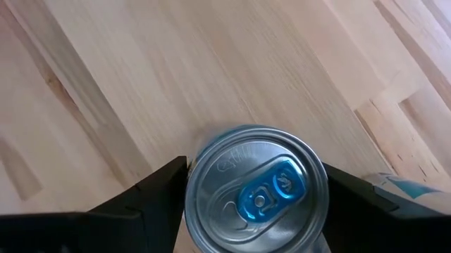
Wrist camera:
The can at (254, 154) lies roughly 0.024 m from the fingertips.
